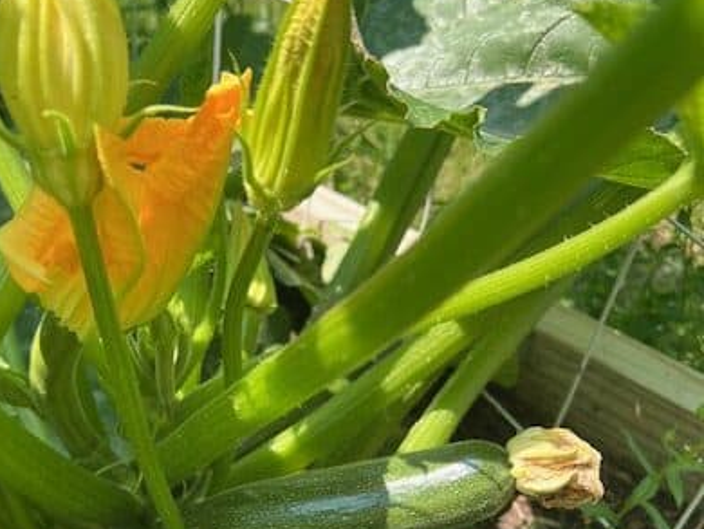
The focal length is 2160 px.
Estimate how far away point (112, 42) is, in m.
0.705
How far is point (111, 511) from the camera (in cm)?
95.5
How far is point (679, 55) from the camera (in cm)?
56.7
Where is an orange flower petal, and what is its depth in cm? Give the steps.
Location: (172, 190)
Endpoints: (127, 327), (224, 74)
Size in pixels = √((224 − 127)² + (327 − 74)²) = 271 px
True size ≈ 10.1 cm
Distance = focal length × true size / size in pixels = 2160 × 10.1 / 271 = 80.5 cm
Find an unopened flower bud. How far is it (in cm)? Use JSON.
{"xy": [53, 26], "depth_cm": 69.5}
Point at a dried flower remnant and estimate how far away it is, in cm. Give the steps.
Location: (555, 468)
Endpoints: (509, 441), (603, 493)
Size in pixels = √((603 − 509)² + (493 − 441)²) = 107 px
True size ≈ 4.5 cm
Distance = focal length × true size / size in pixels = 2160 × 4.5 / 107 = 90.8 cm
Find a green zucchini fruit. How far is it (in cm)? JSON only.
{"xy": [351, 504], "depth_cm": 91.7}
